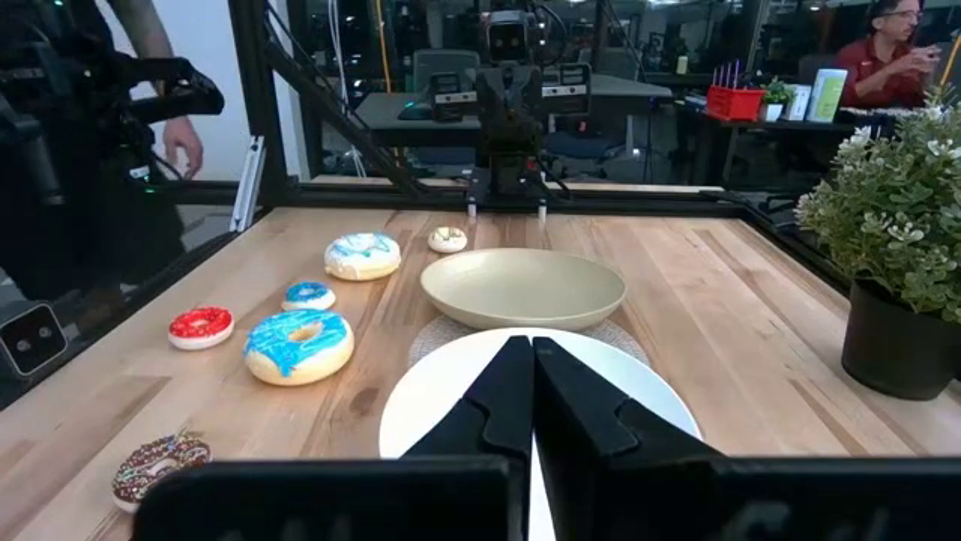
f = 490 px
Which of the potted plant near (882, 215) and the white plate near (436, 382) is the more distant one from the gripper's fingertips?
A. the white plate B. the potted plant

B

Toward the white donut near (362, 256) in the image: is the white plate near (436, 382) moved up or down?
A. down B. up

B

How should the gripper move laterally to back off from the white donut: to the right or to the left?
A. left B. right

B

